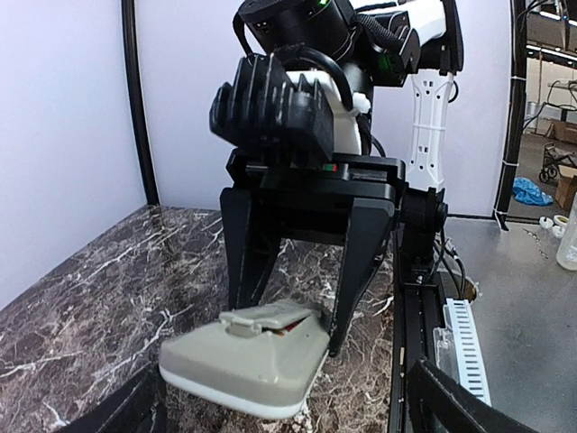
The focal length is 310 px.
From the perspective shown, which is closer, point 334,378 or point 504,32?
point 334,378

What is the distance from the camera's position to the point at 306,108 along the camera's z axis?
0.09m

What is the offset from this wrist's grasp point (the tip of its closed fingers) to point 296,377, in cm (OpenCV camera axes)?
(0.2, -0.9, -1.3)

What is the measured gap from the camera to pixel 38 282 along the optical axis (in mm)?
521

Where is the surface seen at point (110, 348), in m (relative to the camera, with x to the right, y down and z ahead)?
(-0.251, 0.192, 0.380)

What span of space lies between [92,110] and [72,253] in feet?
1.23

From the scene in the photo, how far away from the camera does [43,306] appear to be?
45.2 cm

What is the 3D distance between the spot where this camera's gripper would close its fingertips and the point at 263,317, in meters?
0.03

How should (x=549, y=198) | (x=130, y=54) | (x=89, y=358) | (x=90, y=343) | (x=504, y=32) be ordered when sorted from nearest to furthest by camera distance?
1. (x=89, y=358)
2. (x=90, y=343)
3. (x=504, y=32)
4. (x=130, y=54)
5. (x=549, y=198)

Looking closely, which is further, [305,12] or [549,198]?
[549,198]

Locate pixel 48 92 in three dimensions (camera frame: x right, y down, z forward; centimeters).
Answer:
(-54.4, -29.3, 53.8)

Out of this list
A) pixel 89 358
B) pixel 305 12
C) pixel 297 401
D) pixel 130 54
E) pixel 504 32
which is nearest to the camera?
pixel 297 401

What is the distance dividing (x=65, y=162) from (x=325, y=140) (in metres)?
0.76

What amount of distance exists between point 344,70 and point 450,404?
194 mm

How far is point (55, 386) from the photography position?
0.30m

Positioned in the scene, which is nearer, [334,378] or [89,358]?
[334,378]

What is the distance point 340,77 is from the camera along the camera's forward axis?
0.336 ft

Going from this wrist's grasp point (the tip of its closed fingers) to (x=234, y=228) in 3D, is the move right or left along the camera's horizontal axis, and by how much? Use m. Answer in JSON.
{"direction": "left", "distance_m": 0.027}

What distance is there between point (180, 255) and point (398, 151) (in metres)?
0.55

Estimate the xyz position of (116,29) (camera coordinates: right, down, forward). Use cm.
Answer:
(-47.7, -54.7, 69.5)

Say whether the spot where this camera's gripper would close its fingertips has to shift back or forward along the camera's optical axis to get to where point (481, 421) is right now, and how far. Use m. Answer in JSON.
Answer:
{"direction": "back", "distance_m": 0.041}

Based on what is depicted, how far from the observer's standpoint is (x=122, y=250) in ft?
2.09

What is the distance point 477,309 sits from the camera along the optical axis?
403 mm

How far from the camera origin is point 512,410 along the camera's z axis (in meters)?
0.24

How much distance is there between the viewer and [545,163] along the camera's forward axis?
119.69 inches

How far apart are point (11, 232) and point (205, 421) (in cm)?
56.7

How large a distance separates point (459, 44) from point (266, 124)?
1.436ft
